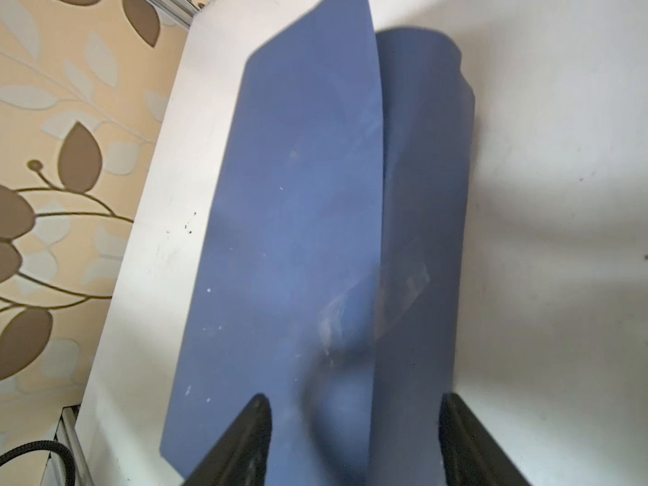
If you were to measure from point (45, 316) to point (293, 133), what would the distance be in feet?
2.115

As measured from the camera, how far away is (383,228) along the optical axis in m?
0.102

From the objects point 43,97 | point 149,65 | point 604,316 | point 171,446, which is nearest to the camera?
point 604,316

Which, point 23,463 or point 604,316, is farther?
point 23,463

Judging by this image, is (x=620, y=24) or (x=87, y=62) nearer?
(x=620, y=24)

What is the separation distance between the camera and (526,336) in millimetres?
127

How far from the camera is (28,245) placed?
1.794 feet

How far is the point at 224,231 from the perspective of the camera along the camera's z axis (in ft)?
0.567

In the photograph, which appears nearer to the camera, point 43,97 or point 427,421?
point 427,421

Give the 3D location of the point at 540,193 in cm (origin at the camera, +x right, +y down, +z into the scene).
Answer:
(10.1, -2.2, 13.2)

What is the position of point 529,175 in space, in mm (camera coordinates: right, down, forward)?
(99, -30, 137)

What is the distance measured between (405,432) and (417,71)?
0.124 metres

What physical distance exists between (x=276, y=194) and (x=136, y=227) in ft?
1.675

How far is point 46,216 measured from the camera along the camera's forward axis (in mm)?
556

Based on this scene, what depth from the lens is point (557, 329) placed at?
120mm

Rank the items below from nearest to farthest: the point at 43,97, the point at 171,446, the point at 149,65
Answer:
the point at 171,446 < the point at 43,97 < the point at 149,65

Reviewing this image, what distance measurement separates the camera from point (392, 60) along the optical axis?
0.113 m

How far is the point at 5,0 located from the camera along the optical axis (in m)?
0.503

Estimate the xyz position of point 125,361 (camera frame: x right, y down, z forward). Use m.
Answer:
(-0.271, 0.153, 0.456)

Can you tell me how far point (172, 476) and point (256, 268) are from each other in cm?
27.8

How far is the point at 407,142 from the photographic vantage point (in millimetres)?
106

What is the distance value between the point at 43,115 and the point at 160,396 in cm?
48.1

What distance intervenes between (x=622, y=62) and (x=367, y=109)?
4.63 inches
